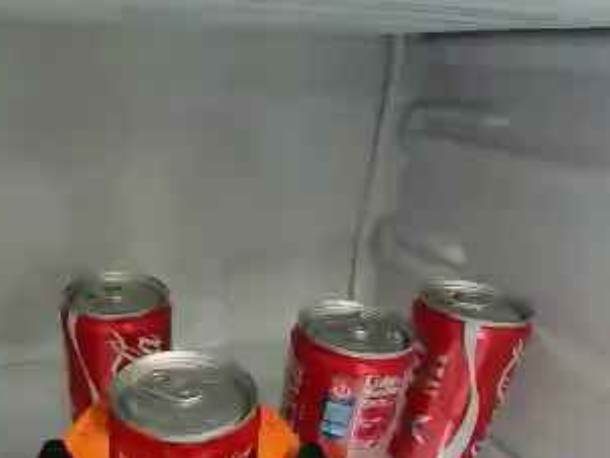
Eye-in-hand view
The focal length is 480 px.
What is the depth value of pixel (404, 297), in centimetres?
approximately 40.6 centimetres

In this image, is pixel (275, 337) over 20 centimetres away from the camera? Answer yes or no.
yes

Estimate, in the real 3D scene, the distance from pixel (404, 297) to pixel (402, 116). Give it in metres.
approximately 0.137 metres

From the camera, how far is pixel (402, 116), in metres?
approximately 0.417 metres

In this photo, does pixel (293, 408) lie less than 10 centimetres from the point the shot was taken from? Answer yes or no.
no

